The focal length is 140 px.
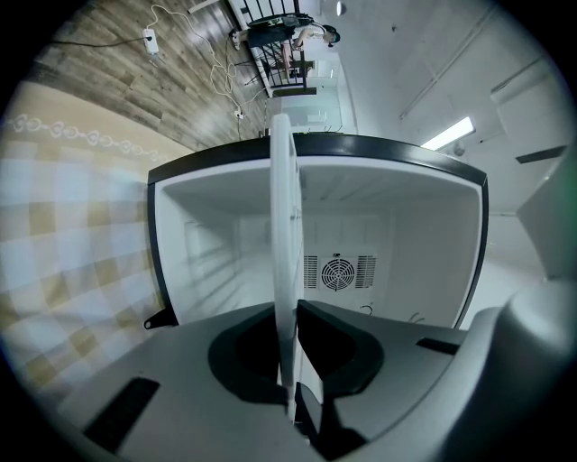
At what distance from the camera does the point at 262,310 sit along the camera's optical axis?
0.264 ft

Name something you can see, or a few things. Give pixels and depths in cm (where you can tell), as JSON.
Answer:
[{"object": "shelf", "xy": [281, 263], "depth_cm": 7.8}, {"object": "checkered mat", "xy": [64, 243]}]

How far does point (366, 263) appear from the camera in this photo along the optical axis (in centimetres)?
26.1

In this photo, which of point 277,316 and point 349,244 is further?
point 349,244

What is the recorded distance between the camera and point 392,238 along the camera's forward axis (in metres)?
0.245

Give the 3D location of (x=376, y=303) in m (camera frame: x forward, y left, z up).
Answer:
(0.269, -0.204, -0.171)

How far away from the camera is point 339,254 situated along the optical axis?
266 mm

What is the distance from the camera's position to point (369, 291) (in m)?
0.268

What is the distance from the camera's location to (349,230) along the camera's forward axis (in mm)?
256

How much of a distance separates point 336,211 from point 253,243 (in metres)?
0.182

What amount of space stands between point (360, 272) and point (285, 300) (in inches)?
9.62

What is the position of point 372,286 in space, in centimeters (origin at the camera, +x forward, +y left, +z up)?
(26.5, -18.5, -12.3)

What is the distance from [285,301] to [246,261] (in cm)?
23.1

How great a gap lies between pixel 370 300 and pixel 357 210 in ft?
0.689

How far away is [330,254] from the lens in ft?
0.876

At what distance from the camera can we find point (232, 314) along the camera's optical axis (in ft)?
0.235

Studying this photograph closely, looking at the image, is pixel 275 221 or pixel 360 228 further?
pixel 360 228
